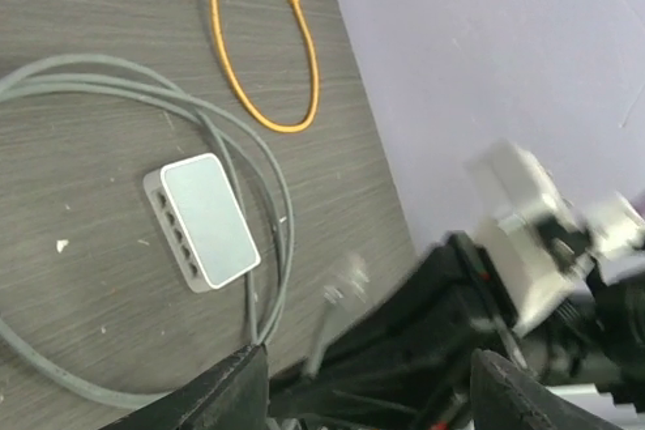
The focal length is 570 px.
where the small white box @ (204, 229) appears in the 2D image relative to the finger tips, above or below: Above.
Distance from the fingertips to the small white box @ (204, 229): 0.338 m.
